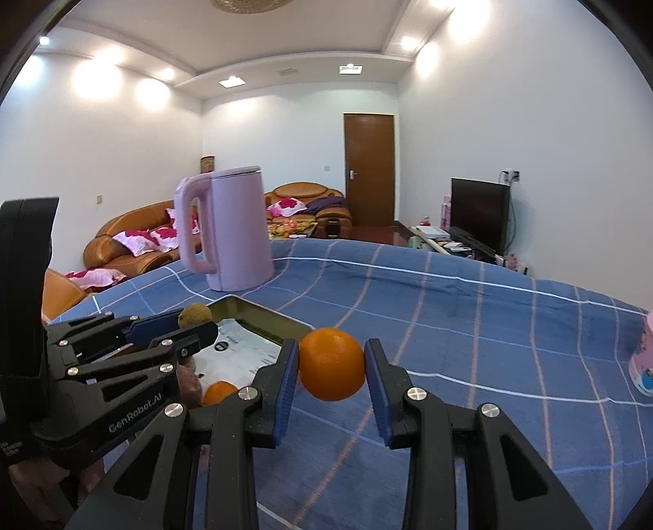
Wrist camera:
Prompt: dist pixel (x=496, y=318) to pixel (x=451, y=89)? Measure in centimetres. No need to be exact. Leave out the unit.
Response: 257

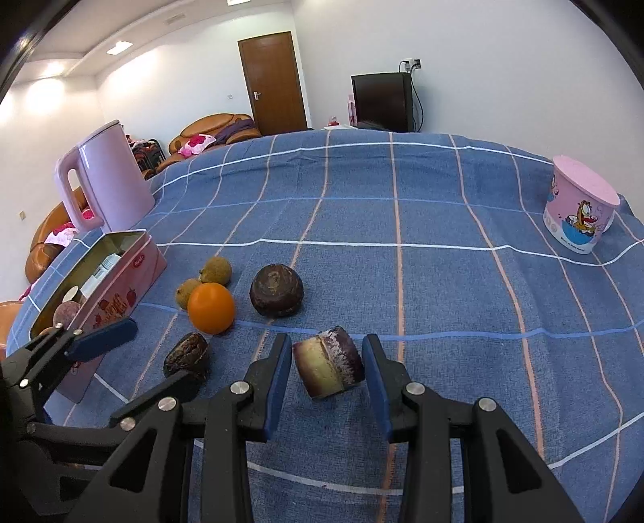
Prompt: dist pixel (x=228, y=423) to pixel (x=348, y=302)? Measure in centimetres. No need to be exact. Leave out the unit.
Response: 12

